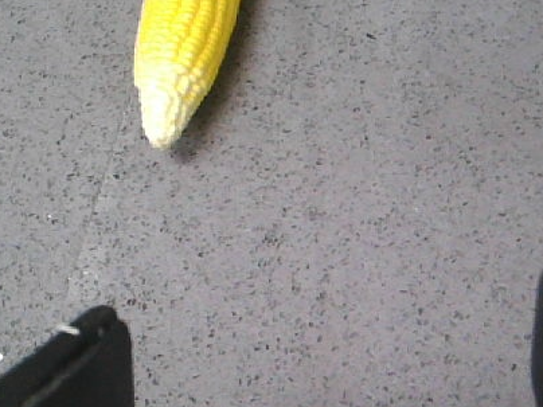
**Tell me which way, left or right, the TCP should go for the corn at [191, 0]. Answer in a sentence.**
In this image, the corn at [191, 0] sits on the gripper's left.

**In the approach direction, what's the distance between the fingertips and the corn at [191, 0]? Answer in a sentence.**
The approach-axis offset between the TCP and the corn at [191, 0] is 9.0 inches.

